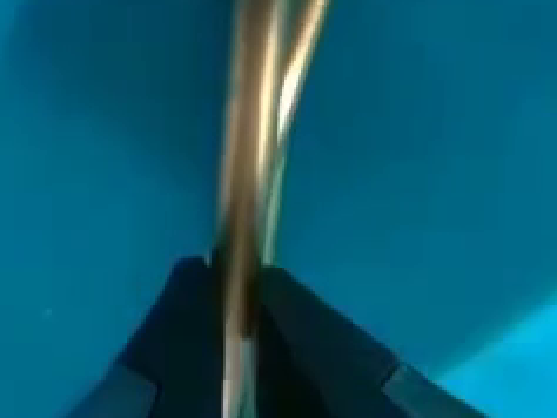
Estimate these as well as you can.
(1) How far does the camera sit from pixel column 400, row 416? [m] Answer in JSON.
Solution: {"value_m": 0.067}
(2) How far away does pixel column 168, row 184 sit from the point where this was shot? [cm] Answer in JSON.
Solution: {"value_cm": 13.0}
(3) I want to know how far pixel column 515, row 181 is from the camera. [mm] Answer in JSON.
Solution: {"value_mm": 131}
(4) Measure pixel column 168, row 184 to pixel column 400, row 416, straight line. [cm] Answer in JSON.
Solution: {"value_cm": 7.2}
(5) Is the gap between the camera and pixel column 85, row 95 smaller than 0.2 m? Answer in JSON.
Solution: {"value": true}
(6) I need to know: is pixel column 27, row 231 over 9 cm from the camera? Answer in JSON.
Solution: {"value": true}
